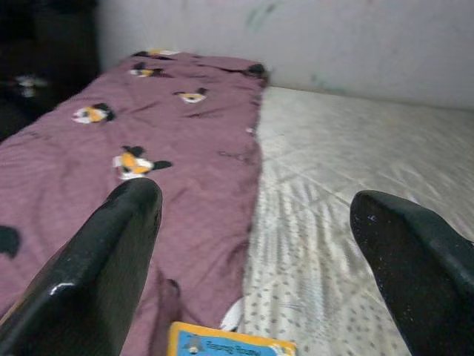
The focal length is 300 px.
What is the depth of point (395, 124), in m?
1.078
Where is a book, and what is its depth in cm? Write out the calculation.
Location: (229, 343)
Edges: (169, 339), (274, 339)
Apparent size = 274 − 169 = 105 px
True size ≈ 12.9 cm
Distance = focal length × true size / apparent size = 300 × 12.9 / 105 = 36.9 cm
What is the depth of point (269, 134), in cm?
89.6
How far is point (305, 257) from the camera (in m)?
0.508
